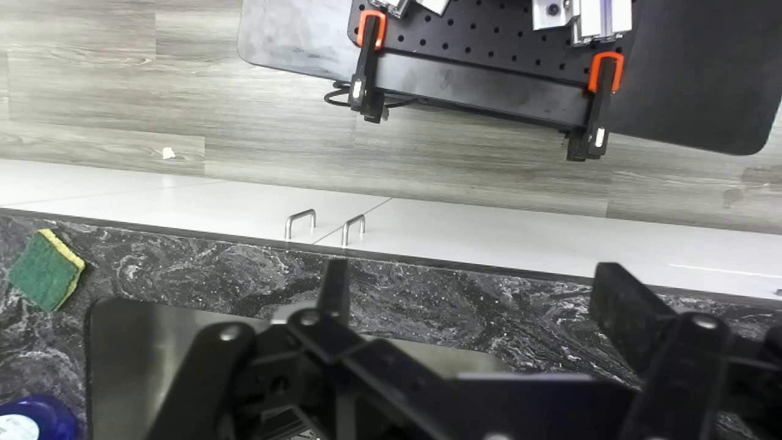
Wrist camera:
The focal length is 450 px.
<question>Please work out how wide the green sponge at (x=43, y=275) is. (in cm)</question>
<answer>The green sponge at (x=43, y=275) is roughly 8.0 cm across.</answer>
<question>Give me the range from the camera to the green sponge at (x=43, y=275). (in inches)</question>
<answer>Looking through the camera, the green sponge at (x=43, y=275) is about 21.9 in away.</answer>
